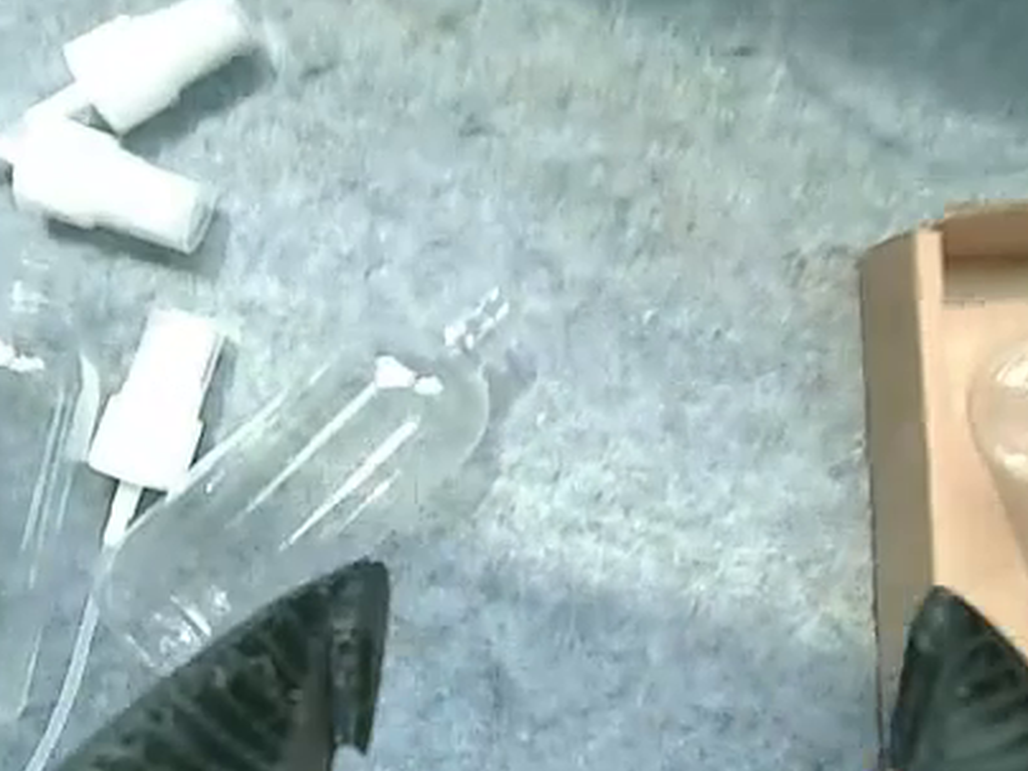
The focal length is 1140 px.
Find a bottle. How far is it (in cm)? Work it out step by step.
Pixel: (344, 459)
Opposite edges: (112, 626), (481, 365)
Apparent span = √((481 - 112)² + (626 - 365)²) = 452 px
Physical span ≈ 11.0 cm
Distance from the camera = focal length · physical span / apparent span = 1140 · 11.0 / 452 = 27.7 cm
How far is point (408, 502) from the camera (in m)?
0.281
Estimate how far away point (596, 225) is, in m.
0.285
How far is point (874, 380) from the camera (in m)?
0.276
